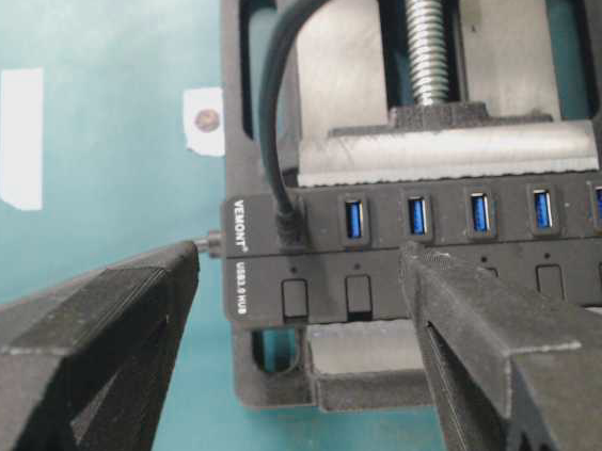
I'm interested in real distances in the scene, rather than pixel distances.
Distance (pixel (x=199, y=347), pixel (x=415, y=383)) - 0.09 metres
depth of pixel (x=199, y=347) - 0.28 metres
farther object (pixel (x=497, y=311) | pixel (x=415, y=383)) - Pixel (x=415, y=383)
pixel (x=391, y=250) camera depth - 0.22 metres
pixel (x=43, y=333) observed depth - 0.09 metres
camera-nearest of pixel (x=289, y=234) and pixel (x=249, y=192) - Pixel (x=289, y=234)
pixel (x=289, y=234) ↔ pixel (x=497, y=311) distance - 0.13 metres
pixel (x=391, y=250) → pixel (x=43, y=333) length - 0.15 metres
